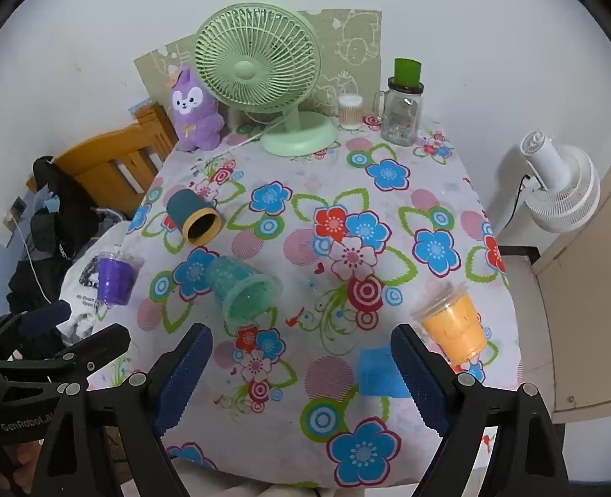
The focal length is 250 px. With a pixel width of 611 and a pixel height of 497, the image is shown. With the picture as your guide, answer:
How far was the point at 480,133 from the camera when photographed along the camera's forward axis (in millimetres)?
550

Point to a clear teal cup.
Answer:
(244,289)

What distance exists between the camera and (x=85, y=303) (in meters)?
0.44

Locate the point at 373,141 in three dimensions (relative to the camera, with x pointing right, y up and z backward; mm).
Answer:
(149, 234, -503)

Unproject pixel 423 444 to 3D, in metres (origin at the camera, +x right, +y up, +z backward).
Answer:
(0.143, -0.231, -0.208)

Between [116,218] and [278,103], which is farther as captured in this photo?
[116,218]

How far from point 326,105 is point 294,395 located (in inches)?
24.28

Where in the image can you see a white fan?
[559,183]

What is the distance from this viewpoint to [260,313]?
32.7 centimetres

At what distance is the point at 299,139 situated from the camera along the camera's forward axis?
19.58 inches

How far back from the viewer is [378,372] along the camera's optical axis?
0.727ft

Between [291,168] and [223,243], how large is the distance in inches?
7.83

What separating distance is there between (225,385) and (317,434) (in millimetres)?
131

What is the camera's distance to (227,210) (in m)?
0.44

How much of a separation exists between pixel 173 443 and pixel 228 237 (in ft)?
1.10

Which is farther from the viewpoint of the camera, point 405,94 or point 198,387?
point 405,94

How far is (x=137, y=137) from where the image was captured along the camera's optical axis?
0.57m

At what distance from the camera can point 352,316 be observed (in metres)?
0.31

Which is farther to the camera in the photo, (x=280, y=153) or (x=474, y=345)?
(x=280, y=153)

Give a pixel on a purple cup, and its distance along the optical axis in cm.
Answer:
(115, 280), 32.7 cm
